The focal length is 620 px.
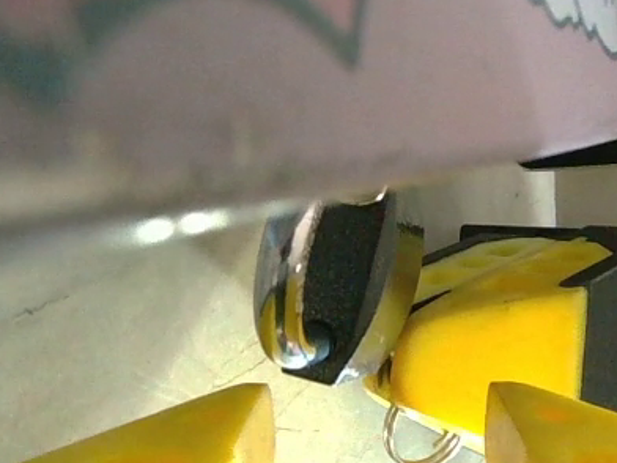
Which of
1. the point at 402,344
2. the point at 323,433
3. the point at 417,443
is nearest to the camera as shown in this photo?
the point at 402,344

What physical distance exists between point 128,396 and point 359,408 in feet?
0.245

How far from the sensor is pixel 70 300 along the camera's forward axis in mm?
97

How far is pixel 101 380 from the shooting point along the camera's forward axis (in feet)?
0.334

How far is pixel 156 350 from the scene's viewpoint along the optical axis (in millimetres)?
111

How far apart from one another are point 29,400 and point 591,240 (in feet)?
0.410

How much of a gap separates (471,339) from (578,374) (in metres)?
0.021

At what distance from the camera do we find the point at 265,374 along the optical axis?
0.134 meters

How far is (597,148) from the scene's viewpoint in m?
0.170

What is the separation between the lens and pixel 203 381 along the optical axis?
0.393 feet

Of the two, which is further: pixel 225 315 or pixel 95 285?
pixel 225 315

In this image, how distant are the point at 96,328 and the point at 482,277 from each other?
3.06 inches

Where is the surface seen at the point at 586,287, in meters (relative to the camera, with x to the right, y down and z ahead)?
(0.054, 0.011, 0.116)

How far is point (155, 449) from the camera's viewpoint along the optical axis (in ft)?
0.244

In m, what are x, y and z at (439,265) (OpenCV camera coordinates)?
(0.032, 0.008, 0.149)

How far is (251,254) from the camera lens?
12.9 cm

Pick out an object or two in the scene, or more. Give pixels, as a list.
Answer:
- padlock [350,284]

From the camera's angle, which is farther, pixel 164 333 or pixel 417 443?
pixel 417 443
